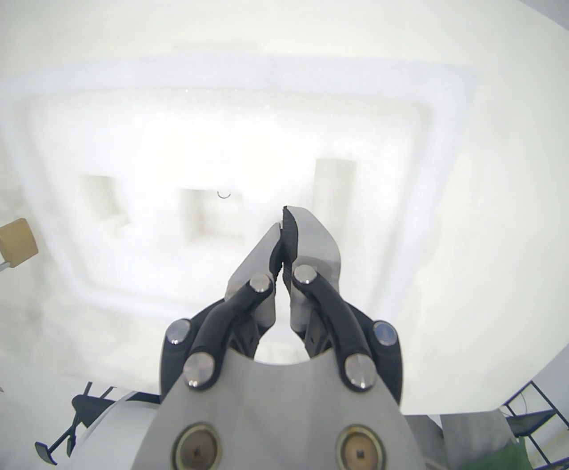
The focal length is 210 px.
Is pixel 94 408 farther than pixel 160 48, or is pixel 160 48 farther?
pixel 94 408

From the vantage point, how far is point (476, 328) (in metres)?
0.282

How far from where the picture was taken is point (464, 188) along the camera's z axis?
19.2 centimetres

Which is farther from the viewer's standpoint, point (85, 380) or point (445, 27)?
point (85, 380)

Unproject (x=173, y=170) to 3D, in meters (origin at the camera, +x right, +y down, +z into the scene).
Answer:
(-0.085, -0.041, 0.159)

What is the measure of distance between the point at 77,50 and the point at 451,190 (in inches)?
13.31

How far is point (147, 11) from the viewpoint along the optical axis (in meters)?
0.139

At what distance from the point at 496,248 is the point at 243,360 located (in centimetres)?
29.2

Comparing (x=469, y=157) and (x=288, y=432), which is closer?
(x=288, y=432)

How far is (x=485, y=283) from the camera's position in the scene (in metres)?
0.244

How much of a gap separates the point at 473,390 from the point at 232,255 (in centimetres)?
51.2

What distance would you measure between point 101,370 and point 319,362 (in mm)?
465

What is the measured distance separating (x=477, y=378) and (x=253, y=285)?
500mm

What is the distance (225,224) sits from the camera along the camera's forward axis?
0.195 metres

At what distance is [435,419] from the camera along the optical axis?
642 mm

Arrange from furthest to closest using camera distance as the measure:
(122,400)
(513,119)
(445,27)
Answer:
(122,400) → (513,119) → (445,27)

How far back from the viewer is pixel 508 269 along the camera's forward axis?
9.22 inches

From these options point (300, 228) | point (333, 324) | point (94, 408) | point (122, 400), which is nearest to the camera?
point (333, 324)

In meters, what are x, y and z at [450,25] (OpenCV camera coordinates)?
(0.120, -0.144, 0.139)

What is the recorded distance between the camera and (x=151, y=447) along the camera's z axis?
42 mm

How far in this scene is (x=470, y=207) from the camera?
0.658 ft

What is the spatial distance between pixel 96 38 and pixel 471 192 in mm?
344

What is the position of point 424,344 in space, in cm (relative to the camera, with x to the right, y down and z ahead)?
(20.0, 17.1, 29.4)
